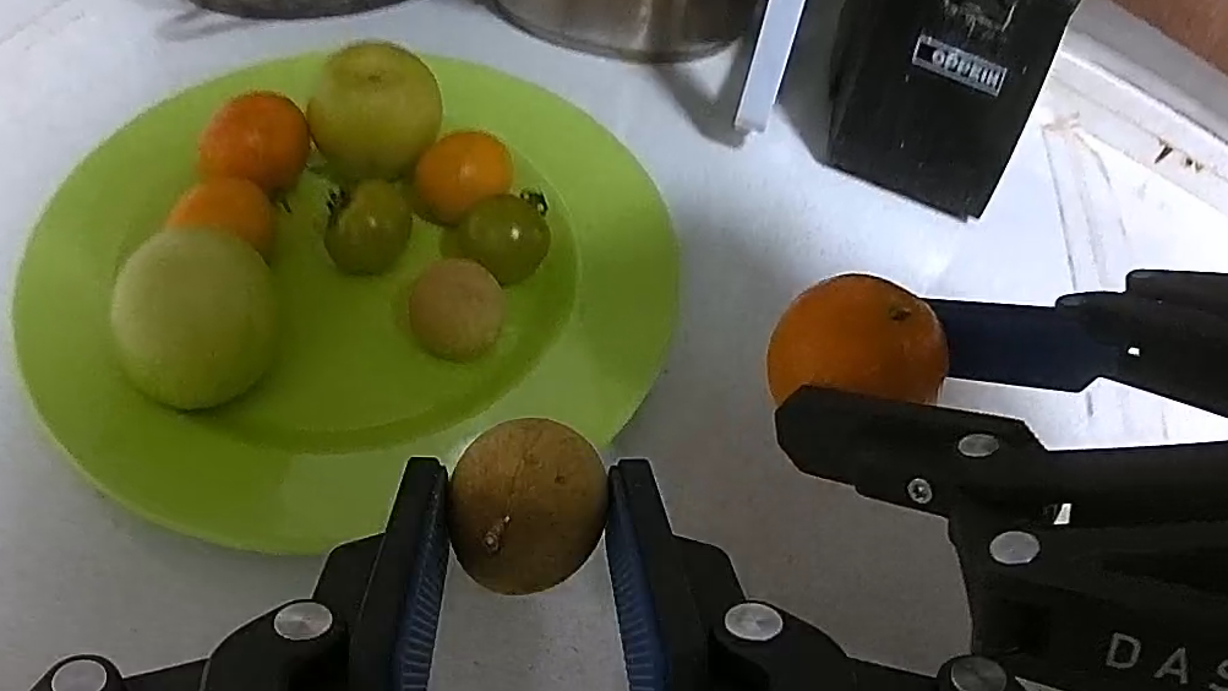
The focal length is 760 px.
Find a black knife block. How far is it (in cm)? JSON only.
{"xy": [939, 79], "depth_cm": 27.3}
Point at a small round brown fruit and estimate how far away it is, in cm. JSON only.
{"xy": [531, 488], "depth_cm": 10.8}
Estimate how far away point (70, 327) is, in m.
0.20
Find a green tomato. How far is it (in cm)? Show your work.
Position in the image: (367, 234)
Edge pixels: (368, 180), (368, 275)
Size in pixels = 275 − 180 = 95 px
Actual size ≈ 3.0 cm
Distance = focal length × actual size ÷ size in pixels = 760 × 3.0 ÷ 95 = 24.0 cm
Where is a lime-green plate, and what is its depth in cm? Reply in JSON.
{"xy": [293, 466], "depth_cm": 18.5}
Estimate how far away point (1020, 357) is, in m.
0.14
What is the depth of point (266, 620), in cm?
7.6
